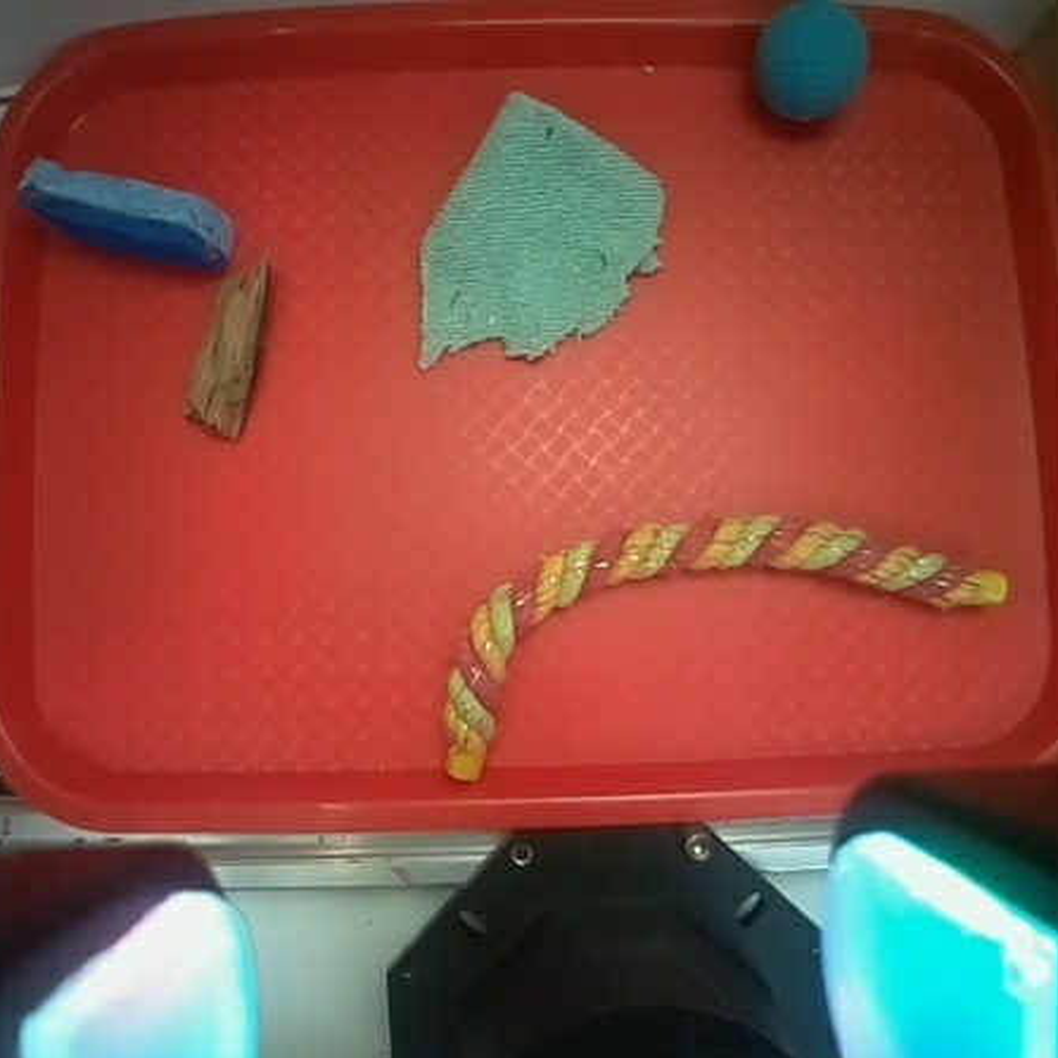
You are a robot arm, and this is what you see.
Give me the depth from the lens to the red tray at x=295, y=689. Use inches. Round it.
11 inches
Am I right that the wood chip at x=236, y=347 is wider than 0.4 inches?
yep
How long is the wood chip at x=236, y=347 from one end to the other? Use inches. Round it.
2 inches
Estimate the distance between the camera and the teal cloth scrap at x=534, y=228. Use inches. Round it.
11 inches
